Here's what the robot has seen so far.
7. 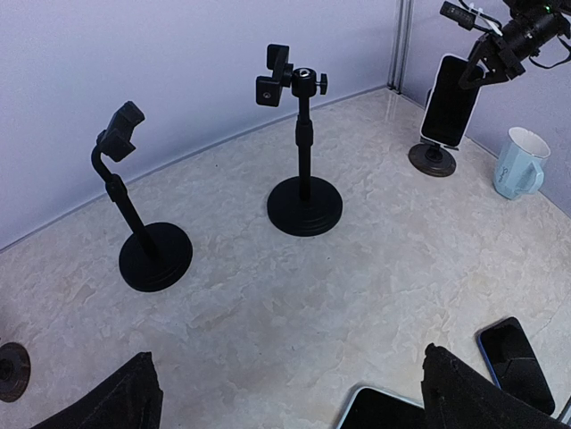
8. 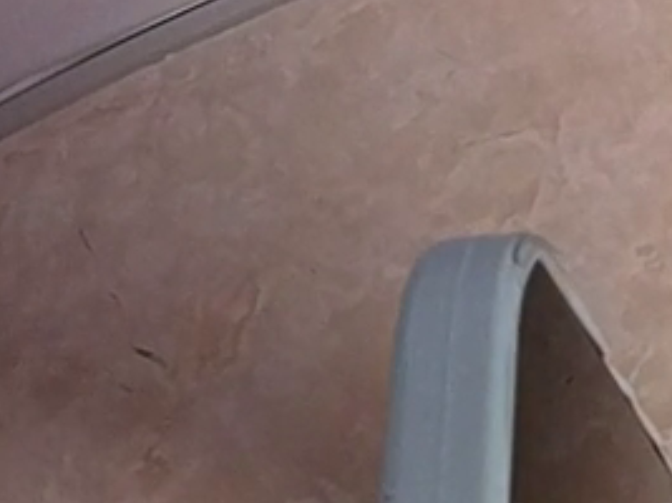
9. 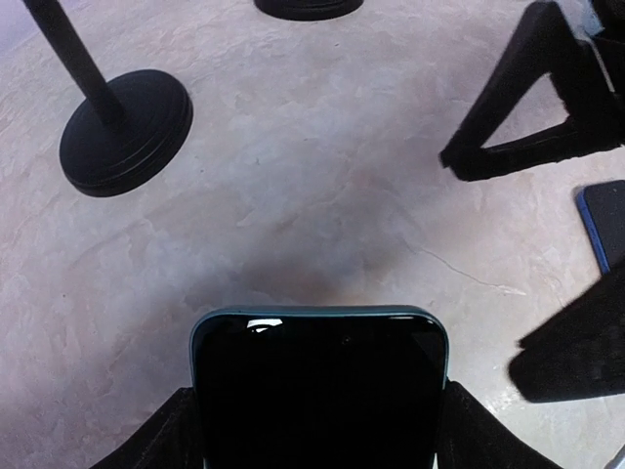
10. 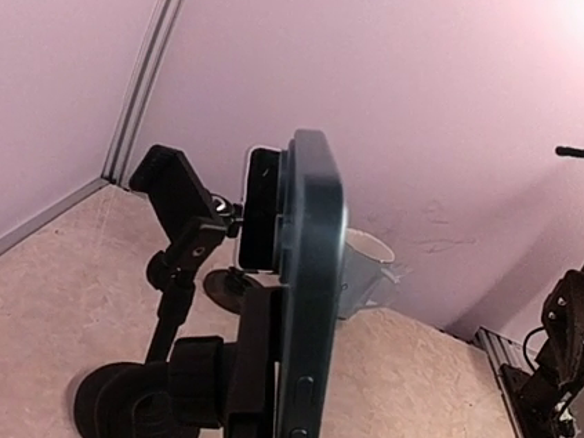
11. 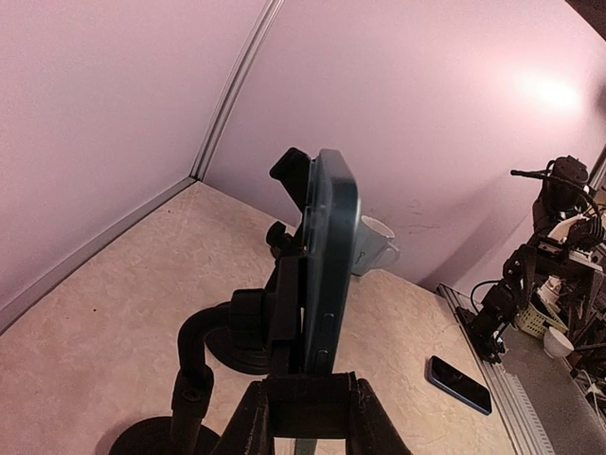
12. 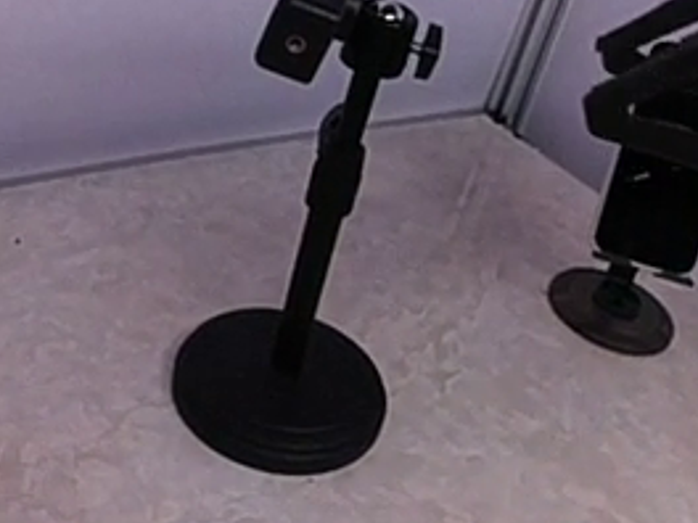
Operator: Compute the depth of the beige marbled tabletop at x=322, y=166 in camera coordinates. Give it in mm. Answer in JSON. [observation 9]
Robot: {"result_mm": 211}
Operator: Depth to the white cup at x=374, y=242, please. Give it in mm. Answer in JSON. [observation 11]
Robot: {"result_mm": 664}
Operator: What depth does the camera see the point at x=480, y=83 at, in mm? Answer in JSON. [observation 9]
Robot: {"result_mm": 241}
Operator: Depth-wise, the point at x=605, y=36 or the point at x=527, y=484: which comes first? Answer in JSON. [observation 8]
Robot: {"result": "point at x=527, y=484"}
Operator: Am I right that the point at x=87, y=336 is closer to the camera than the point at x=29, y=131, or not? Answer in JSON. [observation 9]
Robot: {"result": true}
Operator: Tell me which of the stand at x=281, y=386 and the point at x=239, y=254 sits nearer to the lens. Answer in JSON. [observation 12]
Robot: {"result": "stand at x=281, y=386"}
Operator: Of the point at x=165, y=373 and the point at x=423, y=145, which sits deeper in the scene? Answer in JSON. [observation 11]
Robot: {"result": "point at x=423, y=145"}
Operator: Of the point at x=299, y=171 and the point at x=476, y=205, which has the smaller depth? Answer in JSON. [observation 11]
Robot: {"result": "point at x=299, y=171"}
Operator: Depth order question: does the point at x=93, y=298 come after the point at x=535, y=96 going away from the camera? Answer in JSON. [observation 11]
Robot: {"result": false}
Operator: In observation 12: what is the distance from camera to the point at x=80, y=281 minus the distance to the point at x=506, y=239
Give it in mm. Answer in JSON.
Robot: {"result_mm": -163}
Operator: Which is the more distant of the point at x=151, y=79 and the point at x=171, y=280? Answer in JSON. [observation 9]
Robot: {"result": "point at x=151, y=79"}
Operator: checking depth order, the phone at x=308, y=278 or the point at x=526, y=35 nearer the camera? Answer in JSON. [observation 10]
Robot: {"result": "phone at x=308, y=278"}
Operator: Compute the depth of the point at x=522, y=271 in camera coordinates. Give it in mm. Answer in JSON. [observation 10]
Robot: {"result_mm": 821}
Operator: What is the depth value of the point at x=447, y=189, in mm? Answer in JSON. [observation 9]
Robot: {"result_mm": 204}
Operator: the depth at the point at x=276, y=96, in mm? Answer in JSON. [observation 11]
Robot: {"result_mm": 752}
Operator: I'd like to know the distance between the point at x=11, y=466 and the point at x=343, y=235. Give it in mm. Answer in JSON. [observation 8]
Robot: {"result_mm": 144}
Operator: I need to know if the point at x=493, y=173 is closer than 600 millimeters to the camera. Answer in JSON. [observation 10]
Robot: {"result": false}
